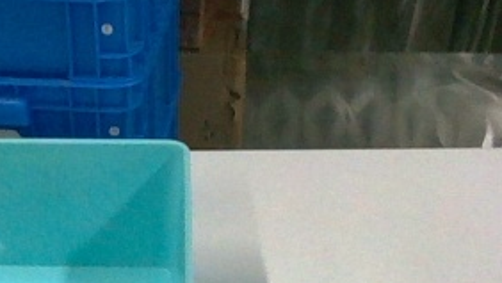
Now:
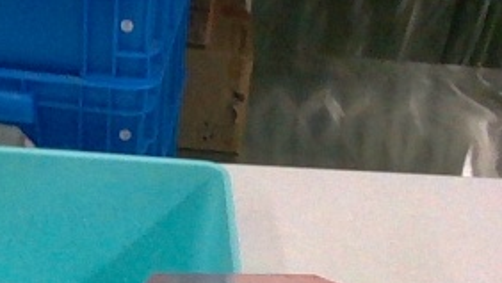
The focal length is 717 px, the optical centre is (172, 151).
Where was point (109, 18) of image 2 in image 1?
[90, 23]
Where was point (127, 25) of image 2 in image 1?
[107, 29]
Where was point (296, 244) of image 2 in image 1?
[271, 217]
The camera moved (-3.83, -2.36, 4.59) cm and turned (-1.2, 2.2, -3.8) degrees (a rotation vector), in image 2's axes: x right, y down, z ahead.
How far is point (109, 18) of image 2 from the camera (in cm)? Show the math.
Same point in image 1: (90, 23)
Lens distortion: small
Corrected for the turn = (90, 23) rotated by (1.2, -2.2, 3.8) degrees = (71, 1)
Disparity in x = 71 - 109 = -38 px
Pixels from centre = 71 - 172 = -101 px
Depth = (focal length × move right - pixels from centre × move ahead) / disparity = (717 × (-3.83) - (-101) × 4.59) / (-38) = (-2746.11 - (-463.59)) / (-38) = -2282.52 / (-38) = 60.1 cm
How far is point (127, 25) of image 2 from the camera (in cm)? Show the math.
Same point in image 1: (107, 29)
Lens distortion: small
Corrected for the turn = (107, 29) rotated by (1.2, -2.2, 3.8) degrees = (88, 8)
Disparity in x = 88 - 127 = -39 px
Pixels from centre = 88 - 172 = -84 px
Depth = (focal length × move right - pixels from centre × move ahead) / disparity = (717 × (-3.83) - (-84) × 4.59) / (-39) = (-2746.11 - (-385.56)) / (-39) = -2360.55 / (-39) = 60.5 cm
